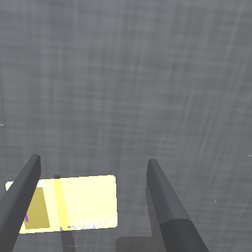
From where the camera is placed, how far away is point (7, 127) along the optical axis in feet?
0.51

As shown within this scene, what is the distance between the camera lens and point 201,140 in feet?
0.58

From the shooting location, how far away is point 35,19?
0.13 metres

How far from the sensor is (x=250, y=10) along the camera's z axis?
144mm

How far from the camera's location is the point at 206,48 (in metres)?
0.15

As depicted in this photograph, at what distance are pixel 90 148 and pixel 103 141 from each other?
0.038 feet

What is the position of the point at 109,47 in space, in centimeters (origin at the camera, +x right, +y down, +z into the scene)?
(-1.0, -4.9, 14.2)

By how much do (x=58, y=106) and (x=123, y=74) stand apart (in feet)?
0.16

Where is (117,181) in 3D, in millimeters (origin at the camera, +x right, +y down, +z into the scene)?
(-7, 44, 184)

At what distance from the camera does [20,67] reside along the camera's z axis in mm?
140

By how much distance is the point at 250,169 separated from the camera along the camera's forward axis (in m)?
0.19

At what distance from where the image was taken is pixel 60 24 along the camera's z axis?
0.13 metres

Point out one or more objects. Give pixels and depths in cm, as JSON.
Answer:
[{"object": "card", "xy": [71, 204], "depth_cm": 18.7}]
